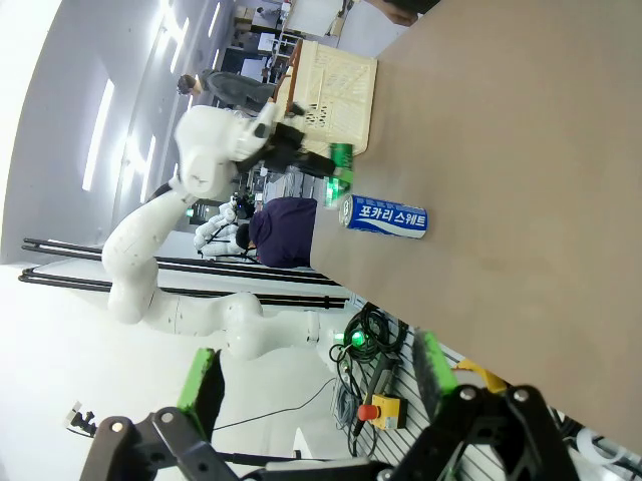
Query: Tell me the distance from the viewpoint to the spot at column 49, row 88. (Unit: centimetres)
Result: 172.1 centimetres
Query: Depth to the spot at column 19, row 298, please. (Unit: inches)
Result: 52.4 inches
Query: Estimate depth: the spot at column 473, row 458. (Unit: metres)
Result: 0.508 metres
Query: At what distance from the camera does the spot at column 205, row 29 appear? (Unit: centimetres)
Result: 440.0 centimetres
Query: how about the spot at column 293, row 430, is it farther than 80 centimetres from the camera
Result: yes
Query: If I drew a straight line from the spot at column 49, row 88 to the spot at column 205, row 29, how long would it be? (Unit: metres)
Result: 3.418 metres
